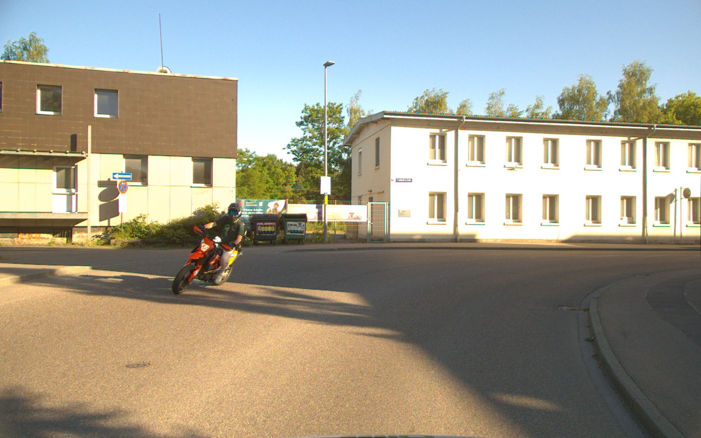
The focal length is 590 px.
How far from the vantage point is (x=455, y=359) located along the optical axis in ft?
21.8

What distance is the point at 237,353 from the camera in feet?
21.4

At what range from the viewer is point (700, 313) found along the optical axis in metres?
9.49

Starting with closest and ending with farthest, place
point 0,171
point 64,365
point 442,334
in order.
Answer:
point 64,365 < point 442,334 < point 0,171

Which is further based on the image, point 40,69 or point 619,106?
point 619,106

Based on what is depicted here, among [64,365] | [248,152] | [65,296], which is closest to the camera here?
[64,365]

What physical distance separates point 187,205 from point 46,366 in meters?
22.8

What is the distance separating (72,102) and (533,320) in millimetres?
23807

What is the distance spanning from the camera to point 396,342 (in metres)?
7.43

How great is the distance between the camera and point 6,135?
25528mm

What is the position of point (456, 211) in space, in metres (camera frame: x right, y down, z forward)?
(5.40, -0.22, 31.90)

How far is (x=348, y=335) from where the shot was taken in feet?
25.5

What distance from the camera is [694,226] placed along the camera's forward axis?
34.8 meters

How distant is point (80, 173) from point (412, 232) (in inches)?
643

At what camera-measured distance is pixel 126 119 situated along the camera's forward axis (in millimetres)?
27047

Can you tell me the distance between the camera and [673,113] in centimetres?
7069

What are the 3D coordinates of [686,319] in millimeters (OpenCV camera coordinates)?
(4965, 1494, 8861)

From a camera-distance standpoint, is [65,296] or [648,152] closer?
[65,296]

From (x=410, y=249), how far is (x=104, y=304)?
1817 cm

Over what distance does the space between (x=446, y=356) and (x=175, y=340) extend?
3.21 meters

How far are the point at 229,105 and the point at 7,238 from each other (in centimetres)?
1122

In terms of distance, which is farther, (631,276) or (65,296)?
(631,276)

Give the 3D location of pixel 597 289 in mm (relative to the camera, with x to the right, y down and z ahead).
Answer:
(5689, 1670, 13916)
